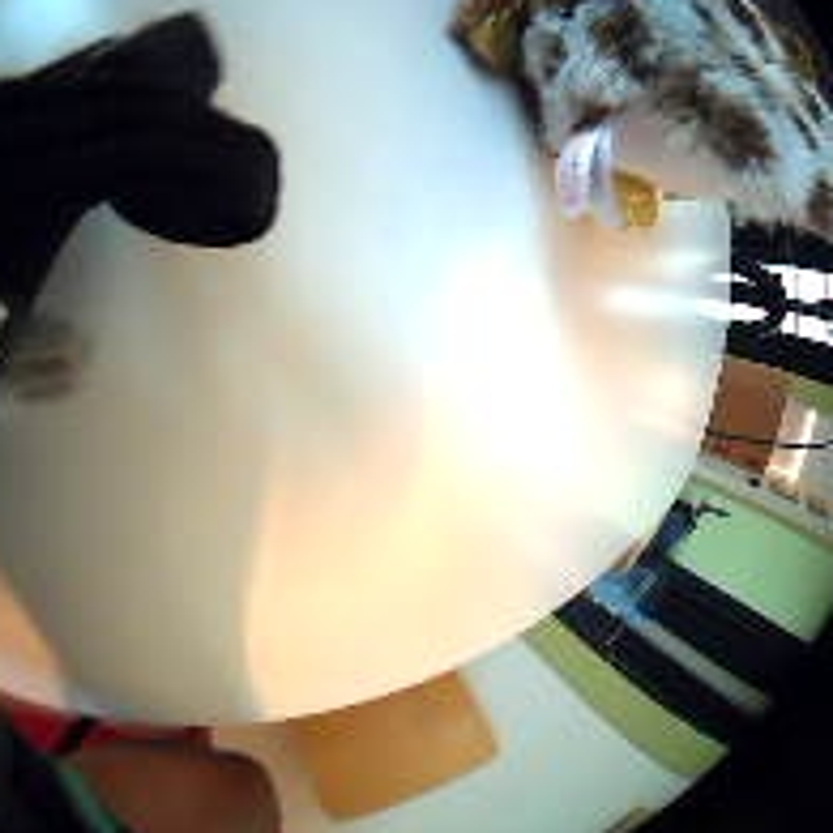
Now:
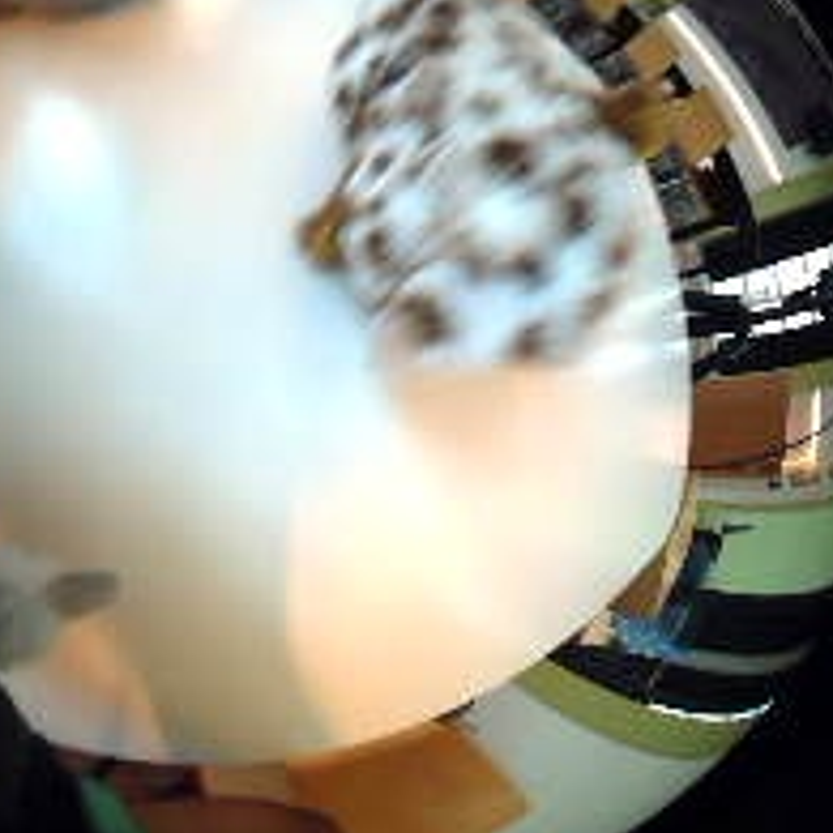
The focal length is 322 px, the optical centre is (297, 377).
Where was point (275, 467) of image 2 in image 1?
[394, 342]
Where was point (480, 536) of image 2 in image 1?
[580, 464]
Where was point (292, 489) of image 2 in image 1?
[413, 378]
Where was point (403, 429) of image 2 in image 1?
[546, 313]
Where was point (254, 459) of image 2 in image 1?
[365, 324]
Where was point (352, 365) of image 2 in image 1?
[504, 206]
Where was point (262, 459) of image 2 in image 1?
[378, 325]
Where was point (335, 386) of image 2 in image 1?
[483, 230]
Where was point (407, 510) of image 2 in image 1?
[531, 423]
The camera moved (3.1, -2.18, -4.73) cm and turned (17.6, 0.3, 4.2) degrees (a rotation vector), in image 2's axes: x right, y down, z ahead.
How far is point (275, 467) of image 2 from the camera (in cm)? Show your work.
Match in image 1: (394, 342)
Lens distortion: small
Without the rotation = (394, 342) rotated by (-17.6, -0.3, -4.2) degrees = (394, 435)
Disparity in x = 394 − 275 = 119 px
Pixels from centre = 394 − 297 = 97 px
Depth = (focal length × move right − pixels from centre × move ahead) / disparity = (322 × 3.1 − 97 × (-4.73)) / 119 = (998.2 − (-458.81)) / 119 = 1457.01 / 119 = 12.2 cm
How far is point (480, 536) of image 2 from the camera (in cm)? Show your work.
Match in image 1: (580, 464)
Lens distortion: too large to triangulate
Estimated depth ≈ 13.9 cm
